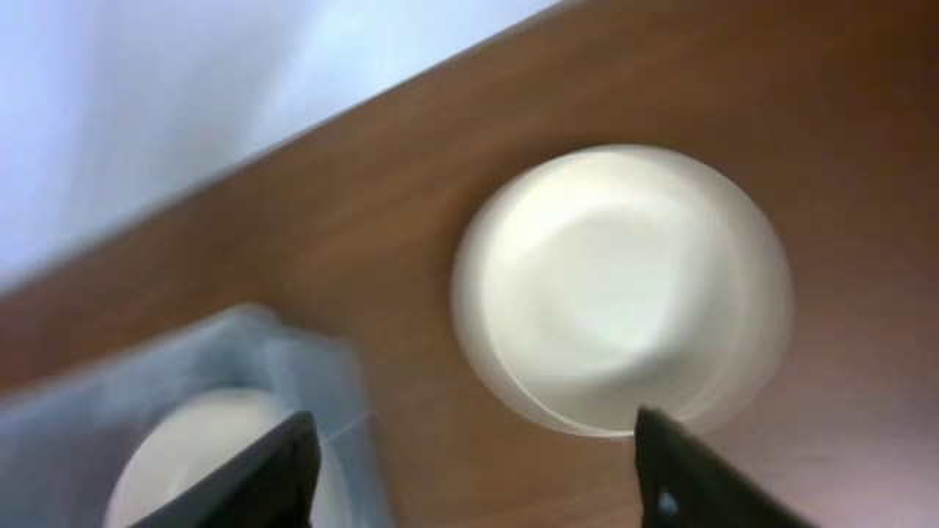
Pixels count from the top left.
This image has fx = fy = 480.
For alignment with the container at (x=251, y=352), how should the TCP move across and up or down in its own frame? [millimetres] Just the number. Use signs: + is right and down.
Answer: -200, 187
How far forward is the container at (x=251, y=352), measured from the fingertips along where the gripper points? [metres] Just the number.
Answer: 0.291
